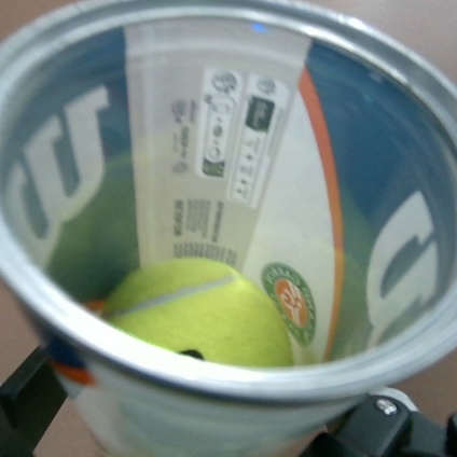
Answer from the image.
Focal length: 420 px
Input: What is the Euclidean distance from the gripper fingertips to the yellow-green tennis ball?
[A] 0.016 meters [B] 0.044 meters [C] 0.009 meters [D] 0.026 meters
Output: [D]
